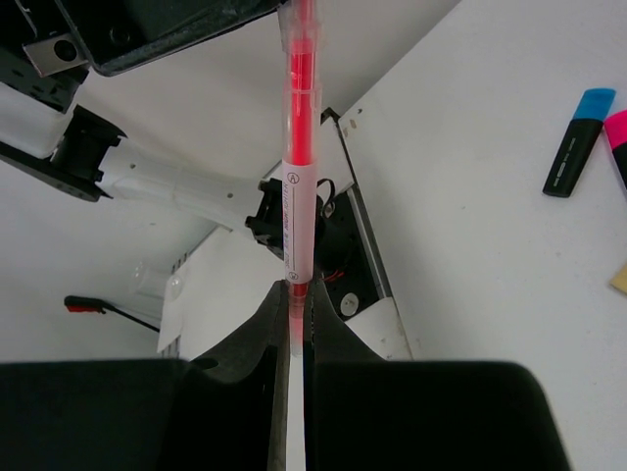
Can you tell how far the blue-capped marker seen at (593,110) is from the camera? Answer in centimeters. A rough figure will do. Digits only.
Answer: 34
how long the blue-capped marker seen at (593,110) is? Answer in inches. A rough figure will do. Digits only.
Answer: 4
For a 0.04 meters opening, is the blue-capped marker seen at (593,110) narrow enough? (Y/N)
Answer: Y
